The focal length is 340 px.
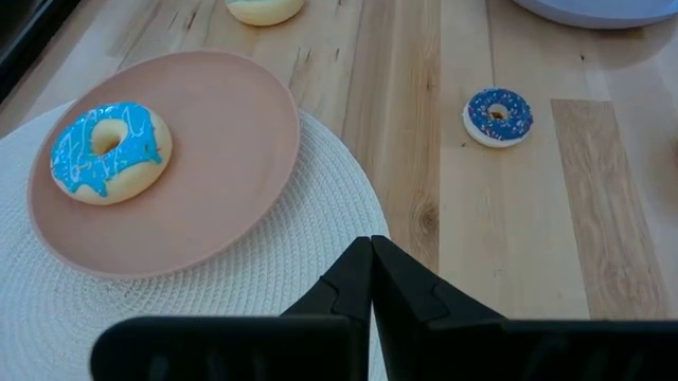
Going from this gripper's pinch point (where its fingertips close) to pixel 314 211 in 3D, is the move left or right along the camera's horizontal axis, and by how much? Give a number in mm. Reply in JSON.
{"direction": "left", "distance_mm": 29}

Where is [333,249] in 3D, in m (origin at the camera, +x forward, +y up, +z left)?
(0.225, -0.036, 0.006)

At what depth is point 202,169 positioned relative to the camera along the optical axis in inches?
10.07

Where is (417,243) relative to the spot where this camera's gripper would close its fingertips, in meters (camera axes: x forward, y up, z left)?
(0.117, -0.013, -0.040)

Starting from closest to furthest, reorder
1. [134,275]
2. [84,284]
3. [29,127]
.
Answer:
[134,275] < [84,284] < [29,127]

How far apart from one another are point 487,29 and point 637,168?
173 mm

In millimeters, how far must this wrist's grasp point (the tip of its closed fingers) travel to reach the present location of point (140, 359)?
80

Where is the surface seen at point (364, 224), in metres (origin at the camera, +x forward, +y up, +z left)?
(0.232, -0.020, -0.016)

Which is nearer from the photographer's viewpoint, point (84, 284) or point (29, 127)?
point (84, 284)

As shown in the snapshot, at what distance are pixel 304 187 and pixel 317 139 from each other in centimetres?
4.4

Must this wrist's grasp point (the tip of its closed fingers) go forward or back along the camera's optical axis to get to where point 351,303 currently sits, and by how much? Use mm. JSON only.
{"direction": "back", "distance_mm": 46}

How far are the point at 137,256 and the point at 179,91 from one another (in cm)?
14.5

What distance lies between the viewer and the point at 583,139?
0.255 meters

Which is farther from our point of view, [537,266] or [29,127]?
[29,127]

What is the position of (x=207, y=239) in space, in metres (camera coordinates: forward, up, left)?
(0.234, -0.031, 0.092)

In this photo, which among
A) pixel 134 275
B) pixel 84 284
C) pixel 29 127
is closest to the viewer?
pixel 134 275

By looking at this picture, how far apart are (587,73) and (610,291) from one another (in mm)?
185

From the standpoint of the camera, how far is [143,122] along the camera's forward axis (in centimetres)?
24.3

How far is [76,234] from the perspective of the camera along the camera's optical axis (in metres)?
0.224

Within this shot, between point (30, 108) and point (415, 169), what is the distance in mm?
348

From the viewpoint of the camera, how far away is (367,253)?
0.298 ft

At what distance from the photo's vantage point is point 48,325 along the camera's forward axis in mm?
213

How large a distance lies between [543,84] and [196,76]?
0.293 metres

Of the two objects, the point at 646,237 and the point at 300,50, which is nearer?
the point at 646,237

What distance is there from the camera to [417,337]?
6.1cm

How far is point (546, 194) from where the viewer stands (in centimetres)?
23.6

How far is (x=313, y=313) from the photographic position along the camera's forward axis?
60mm
